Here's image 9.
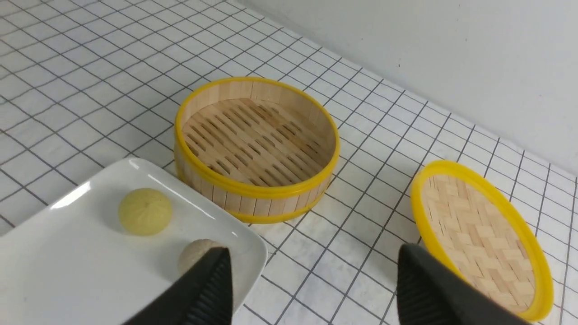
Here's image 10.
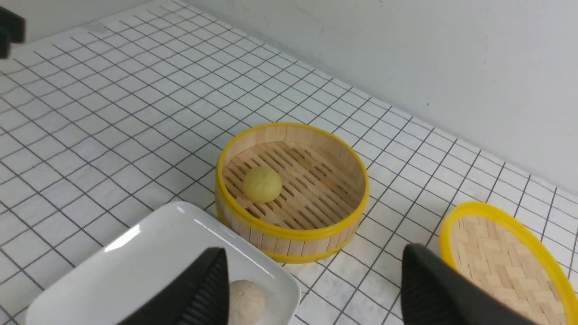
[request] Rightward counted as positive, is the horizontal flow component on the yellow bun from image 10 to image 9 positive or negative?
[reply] Negative
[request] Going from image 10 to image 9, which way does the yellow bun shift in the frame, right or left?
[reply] Left
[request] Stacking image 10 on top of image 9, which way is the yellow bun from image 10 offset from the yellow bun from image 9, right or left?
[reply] Right
